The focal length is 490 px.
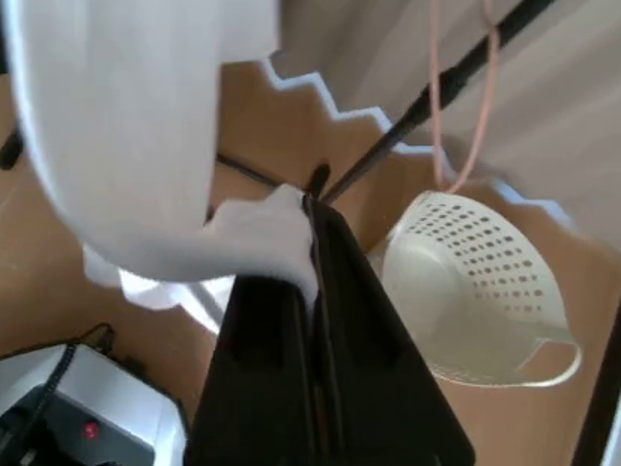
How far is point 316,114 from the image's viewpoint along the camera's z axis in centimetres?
144.0

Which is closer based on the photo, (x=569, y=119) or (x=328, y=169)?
(x=569, y=119)

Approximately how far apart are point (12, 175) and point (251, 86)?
2.267ft

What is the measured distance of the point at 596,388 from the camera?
1.463m

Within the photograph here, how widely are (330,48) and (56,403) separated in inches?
41.15

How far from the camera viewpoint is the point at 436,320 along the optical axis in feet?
4.521

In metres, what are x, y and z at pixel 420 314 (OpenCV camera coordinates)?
(0.296, 0.224, 1.374)

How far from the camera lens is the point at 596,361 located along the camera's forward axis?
1.496 m

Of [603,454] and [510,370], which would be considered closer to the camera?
[510,370]

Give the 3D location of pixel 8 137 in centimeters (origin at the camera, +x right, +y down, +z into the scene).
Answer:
(-79.1, -25.1, 121.5)

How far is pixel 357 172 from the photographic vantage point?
0.814 metres

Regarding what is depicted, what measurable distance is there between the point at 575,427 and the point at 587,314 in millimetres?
323

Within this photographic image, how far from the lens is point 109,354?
3.839ft

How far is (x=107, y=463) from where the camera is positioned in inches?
36.59

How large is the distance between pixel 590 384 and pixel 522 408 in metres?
0.227

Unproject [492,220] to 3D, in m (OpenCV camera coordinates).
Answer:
(0.409, -0.028, 1.158)

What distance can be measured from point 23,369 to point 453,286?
1077 mm

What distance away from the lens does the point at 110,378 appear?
939 millimetres

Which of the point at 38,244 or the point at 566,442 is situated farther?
the point at 566,442

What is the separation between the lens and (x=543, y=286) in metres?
1.161

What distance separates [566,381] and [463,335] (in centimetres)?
39.6
